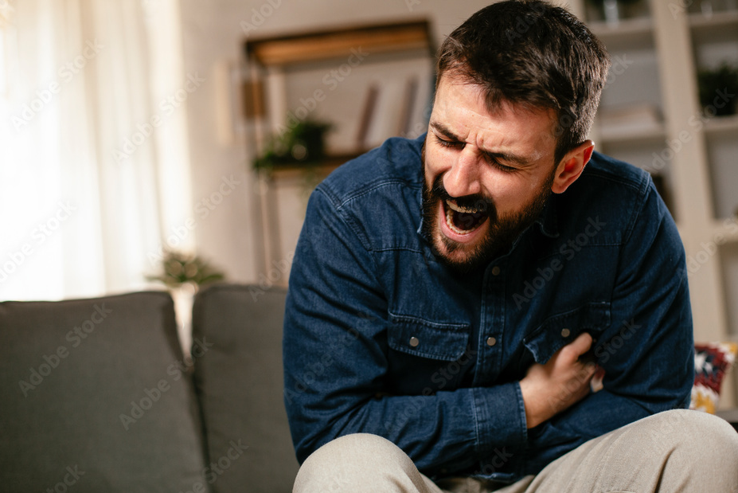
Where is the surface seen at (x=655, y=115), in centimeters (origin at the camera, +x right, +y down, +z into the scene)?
(123, -56, 276)

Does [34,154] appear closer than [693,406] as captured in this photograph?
No

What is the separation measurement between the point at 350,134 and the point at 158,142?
0.99 m

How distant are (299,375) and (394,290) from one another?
0.20 metres

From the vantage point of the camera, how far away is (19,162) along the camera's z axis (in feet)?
8.87

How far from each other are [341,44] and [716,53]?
5.64ft

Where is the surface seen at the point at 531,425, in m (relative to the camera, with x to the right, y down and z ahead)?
(0.26, 0.28, 1.01)

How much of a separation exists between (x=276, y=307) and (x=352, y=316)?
57cm

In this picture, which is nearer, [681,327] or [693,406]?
[681,327]

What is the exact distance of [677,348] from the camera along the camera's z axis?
1028 millimetres

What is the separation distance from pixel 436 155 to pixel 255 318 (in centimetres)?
75

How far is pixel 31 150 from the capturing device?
9.10 feet

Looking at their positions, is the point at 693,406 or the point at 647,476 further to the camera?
the point at 693,406

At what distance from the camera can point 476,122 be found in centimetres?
89

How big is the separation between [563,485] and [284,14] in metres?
2.94

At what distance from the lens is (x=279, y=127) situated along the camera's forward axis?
325cm

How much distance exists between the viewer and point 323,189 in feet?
3.47

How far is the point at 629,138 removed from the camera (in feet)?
9.13

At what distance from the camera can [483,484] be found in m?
1.06

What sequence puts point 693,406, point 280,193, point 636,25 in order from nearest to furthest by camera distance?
point 693,406 < point 636,25 < point 280,193

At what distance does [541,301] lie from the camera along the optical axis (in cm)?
106

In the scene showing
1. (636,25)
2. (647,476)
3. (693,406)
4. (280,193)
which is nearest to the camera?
(647,476)

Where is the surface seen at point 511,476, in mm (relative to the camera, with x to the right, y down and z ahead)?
(232, 374, 1041)
